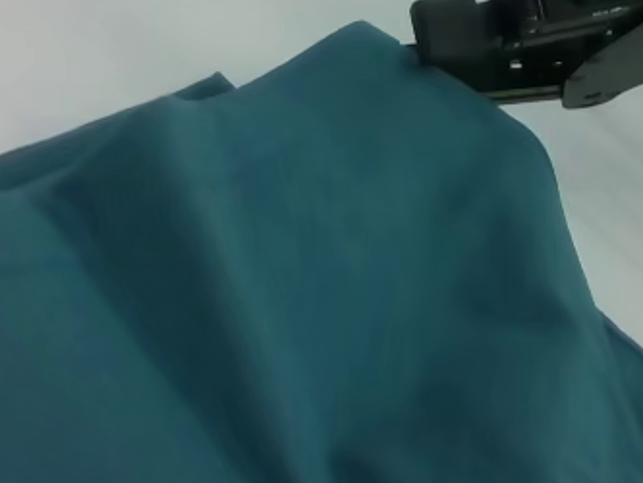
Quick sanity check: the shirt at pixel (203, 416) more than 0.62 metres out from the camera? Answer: No
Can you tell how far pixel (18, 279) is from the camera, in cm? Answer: Roughly 26.5 centimetres from the viewpoint.
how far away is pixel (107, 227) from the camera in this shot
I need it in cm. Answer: Its depth is about 29.0 centimetres.
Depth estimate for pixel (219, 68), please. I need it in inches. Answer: Roughly 16.3 inches.
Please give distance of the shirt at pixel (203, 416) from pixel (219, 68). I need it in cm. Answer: They're about 17.8 centimetres apart.
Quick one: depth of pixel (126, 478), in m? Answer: 0.242 metres.
